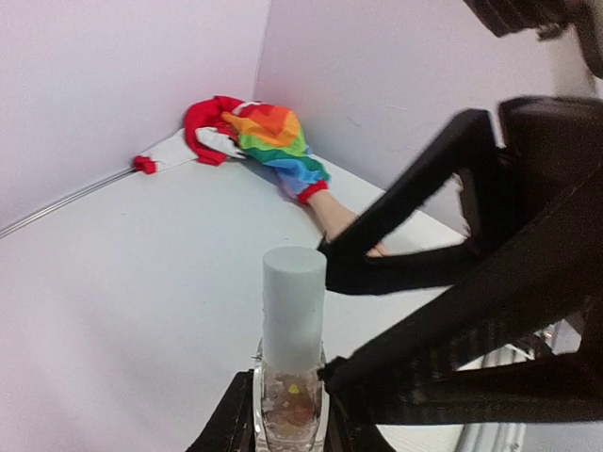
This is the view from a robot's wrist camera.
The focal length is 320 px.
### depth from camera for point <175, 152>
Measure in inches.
~24.8 inches

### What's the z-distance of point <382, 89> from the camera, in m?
~0.652 meters

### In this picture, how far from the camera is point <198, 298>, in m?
~0.402 meters

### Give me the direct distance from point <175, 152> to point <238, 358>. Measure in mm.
~451 millimeters

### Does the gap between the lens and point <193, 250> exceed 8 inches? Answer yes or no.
yes

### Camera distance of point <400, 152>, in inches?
~27.2 inches

